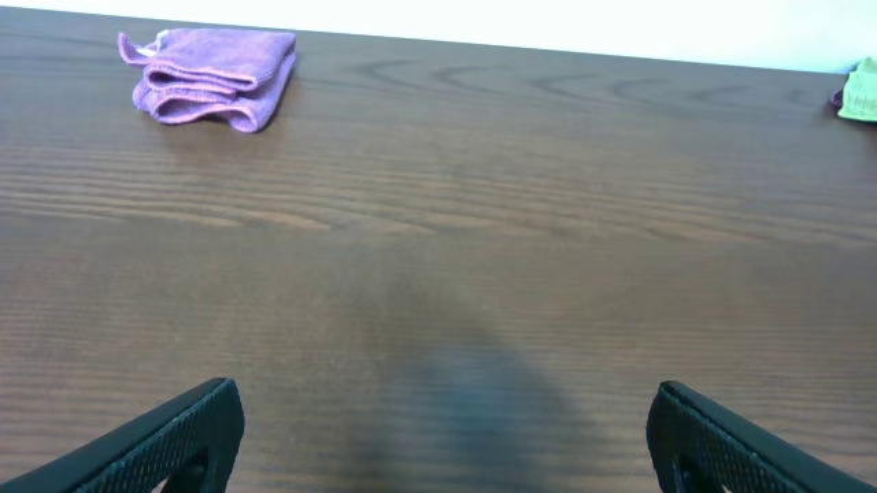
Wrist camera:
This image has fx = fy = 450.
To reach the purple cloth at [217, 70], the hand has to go left.
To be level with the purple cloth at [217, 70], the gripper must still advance 0.322 m.
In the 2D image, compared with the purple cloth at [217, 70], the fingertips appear lower.
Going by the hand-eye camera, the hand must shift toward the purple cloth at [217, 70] up.
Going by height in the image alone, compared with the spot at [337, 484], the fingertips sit higher.
